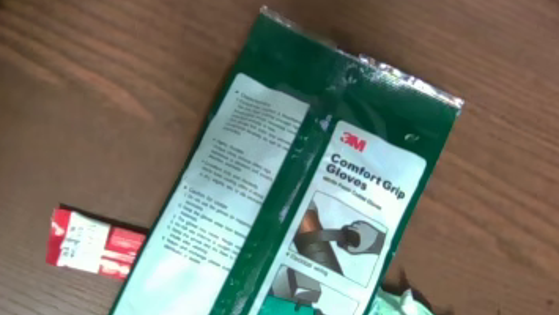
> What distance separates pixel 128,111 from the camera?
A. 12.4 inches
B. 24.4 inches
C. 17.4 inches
A
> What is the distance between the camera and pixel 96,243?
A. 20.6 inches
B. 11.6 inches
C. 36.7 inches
B
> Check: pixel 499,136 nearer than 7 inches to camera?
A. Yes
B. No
B
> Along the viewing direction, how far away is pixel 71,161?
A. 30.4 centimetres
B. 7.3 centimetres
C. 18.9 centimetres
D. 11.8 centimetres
A
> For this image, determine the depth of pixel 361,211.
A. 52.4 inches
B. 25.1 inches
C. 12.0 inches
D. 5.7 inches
C
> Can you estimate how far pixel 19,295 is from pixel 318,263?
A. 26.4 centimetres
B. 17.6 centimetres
B
